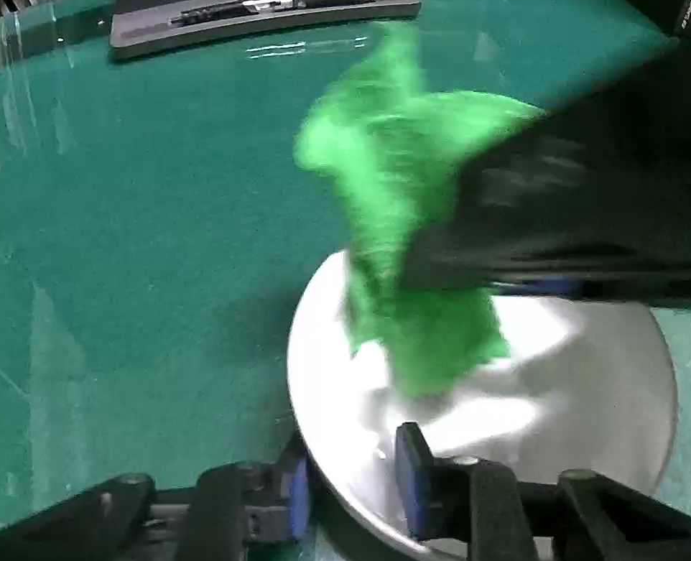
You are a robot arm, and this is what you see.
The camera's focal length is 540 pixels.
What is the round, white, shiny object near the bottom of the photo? It is a white dish, like a bowl or plate.
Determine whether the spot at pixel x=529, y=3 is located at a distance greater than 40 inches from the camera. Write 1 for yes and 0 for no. 0
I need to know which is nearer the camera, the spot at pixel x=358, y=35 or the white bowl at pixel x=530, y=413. white bowl at pixel x=530, y=413
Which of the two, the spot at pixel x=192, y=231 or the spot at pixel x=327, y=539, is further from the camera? spot at pixel x=192, y=231
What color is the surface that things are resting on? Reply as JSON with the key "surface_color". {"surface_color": "green"}
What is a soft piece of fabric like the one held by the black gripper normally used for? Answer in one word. Wiping
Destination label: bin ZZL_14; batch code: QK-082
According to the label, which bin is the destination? The destination is bin ZZL_14.
